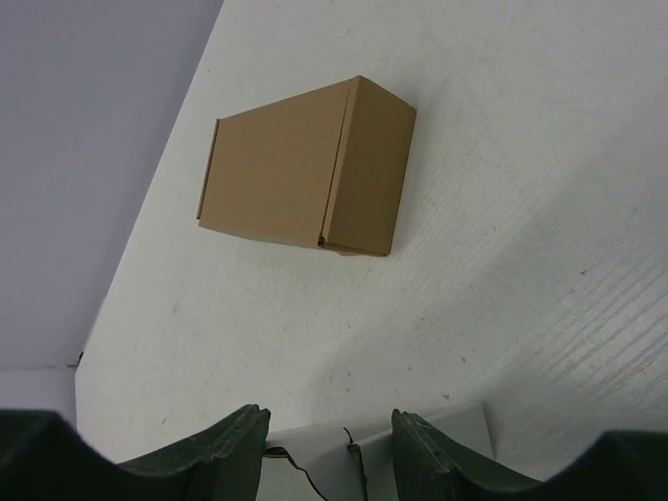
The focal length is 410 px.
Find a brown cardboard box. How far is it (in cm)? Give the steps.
Pixel: (307, 167)
Opposite edges: (291, 244), (320, 89)
Apparent size = √((320 − 291)² + (244 − 89)²) = 158 px
Real size ≈ 9.0 cm
Distance from the camera = focal length × real size / apparent size = 410 × 9.0 / 158 = 23.4 cm
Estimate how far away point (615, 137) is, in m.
0.161
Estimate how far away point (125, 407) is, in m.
0.585
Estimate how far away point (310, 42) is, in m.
0.348
